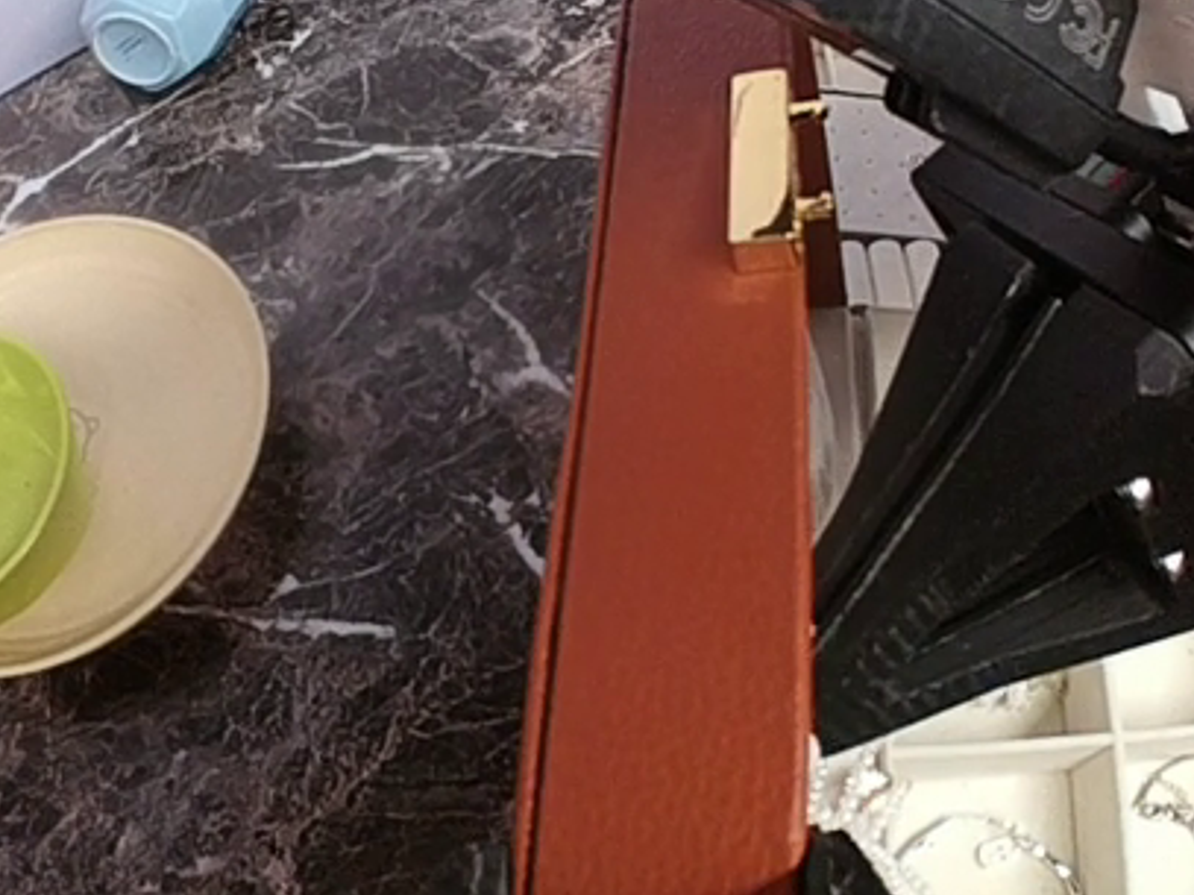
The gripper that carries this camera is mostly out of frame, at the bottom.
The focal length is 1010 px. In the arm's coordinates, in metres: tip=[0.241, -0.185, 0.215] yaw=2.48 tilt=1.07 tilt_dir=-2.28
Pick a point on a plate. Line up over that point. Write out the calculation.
Plate: at (154, 335)
Going straight down, the gripper lands at: (651, 880)
Offset right in the picture ≈ -0.175 m
Offset up in the picture ≈ 0.213 m
Picture right, in the arm's axes = (cos(yaw), sin(yaw)) = (cos(2.48), sin(2.48)) = (-0.789, 0.614)
Picture up, in the arm's axes = (-sin(yaw), cos(yaw)) = (-0.614, -0.789)
Move = offset right · picture right + offset up · picture up = -0.175 · (-0.789, 0.614) + 0.213 · (-0.614, -0.789) = (0.007, -0.276) m
Goal = tip + move = (0.241, -0.185) + (0.007, -0.276) = (0.248, -0.461) m
Length of the move = √(0.007² + (-0.276)²) = 0.276 m
Lined up to begin with (within 0.02 m)? 0.276 ≥ 0.02, so no
